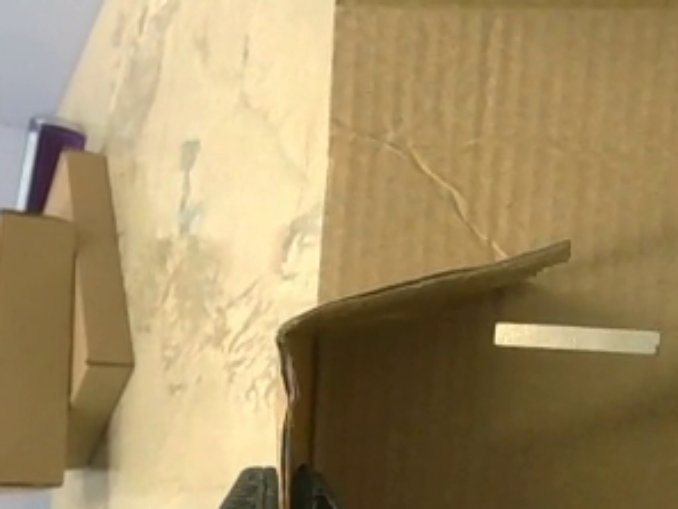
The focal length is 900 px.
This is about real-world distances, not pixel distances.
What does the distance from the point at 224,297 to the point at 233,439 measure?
7.2 cm

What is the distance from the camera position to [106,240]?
2.053 feet

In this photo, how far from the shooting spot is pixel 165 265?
1.751ft

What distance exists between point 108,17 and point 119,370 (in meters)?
0.32

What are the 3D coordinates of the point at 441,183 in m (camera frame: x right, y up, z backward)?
(0.018, 0.012, -0.163)

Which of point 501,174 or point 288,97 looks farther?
point 288,97

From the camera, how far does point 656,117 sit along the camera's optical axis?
6.41 inches

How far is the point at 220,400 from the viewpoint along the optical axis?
0.43m

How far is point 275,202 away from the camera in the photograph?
409 millimetres

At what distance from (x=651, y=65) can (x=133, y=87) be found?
0.53 m

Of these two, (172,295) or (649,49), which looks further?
(172,295)

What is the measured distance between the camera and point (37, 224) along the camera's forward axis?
0.60 meters

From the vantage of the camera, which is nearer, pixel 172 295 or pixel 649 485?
pixel 649 485

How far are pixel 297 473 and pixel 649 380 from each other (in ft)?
0.23

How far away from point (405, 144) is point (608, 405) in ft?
0.20

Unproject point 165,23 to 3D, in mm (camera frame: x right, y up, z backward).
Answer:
(-111, 145, -591)

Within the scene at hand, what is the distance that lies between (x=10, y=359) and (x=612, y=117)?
0.48 m

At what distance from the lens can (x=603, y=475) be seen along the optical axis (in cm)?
16.5

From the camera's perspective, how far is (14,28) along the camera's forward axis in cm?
78.2

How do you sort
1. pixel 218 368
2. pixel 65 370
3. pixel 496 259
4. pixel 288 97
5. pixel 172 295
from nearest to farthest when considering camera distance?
pixel 496 259
pixel 288 97
pixel 218 368
pixel 172 295
pixel 65 370

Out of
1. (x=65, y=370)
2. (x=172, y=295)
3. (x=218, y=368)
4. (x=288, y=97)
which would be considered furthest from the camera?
(x=65, y=370)

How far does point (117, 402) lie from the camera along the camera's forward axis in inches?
23.20

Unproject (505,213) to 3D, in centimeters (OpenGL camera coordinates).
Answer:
(2.9, 0.7, -16.2)
